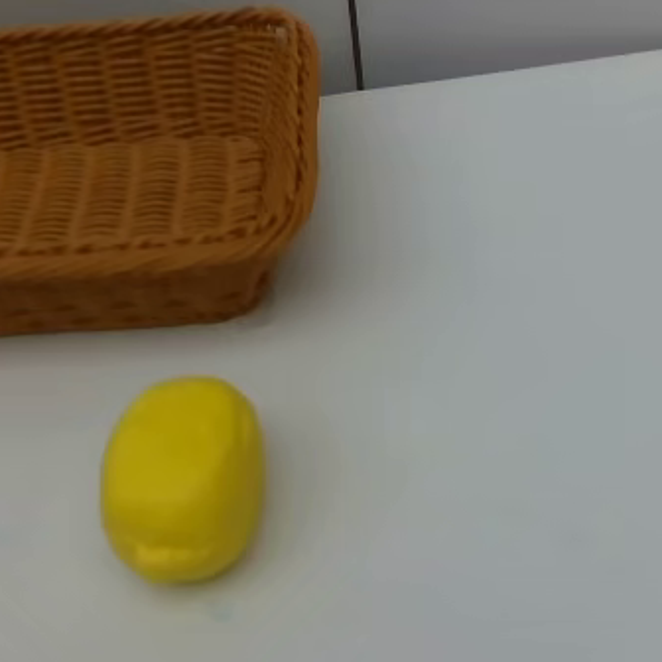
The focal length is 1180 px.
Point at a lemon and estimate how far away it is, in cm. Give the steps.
Pixel: (186, 479)
Endpoints: (183, 379), (183, 584)
Apparent size = 584 - 379 = 205 px
Physical size ≈ 7.8 cm
Depth = focal length × physical size / apparent size = 1180 × 7.8 / 205 = 44.9 cm
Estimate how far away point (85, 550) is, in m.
0.471
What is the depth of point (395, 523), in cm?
46.8
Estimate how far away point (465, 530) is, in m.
0.463
